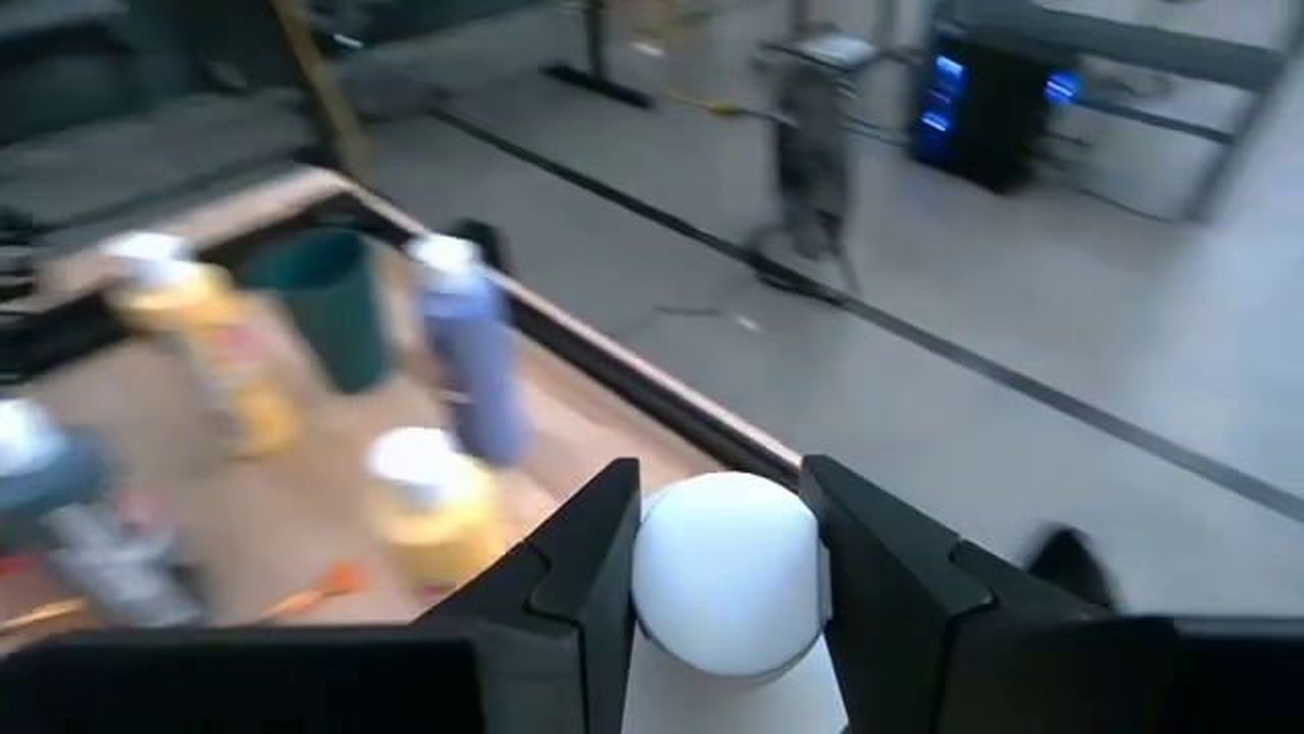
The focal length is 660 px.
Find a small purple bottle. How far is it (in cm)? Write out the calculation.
Position in the image: (459, 302)
Edge pixels: (437, 357), (511, 341)
Span in the image = sqrt((511 - 437)^2 + (357 - 341)^2) = 76 px
Physical span: about 4.7 cm
Depth = focal length * physical span / span in the image = 660 * 4.7 / 76 = 40.8 cm
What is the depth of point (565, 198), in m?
2.489
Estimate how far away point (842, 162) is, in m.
1.807
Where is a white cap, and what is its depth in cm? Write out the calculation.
Position in the image: (726, 584)
Edge pixels: (729, 474), (729, 675)
Span in the image = 675 - 474 = 201 px
Physical span: about 2.6 cm
Depth = focal length * physical span / span in the image = 660 * 2.6 / 201 = 8.5 cm
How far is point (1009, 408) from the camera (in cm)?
169.8
